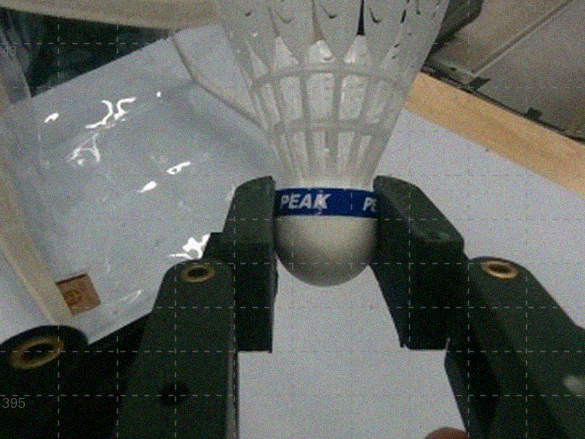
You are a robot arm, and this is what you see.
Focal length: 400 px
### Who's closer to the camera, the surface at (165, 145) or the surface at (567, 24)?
surface at (165, 145)

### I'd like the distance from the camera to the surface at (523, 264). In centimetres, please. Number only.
29.7

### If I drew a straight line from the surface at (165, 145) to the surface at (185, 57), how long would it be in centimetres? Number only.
13.3

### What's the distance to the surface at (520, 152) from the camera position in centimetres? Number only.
40.2

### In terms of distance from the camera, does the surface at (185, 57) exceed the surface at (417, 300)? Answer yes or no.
Yes.

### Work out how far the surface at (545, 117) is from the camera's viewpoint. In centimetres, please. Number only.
152.1

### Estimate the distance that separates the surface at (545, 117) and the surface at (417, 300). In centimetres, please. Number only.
178.0

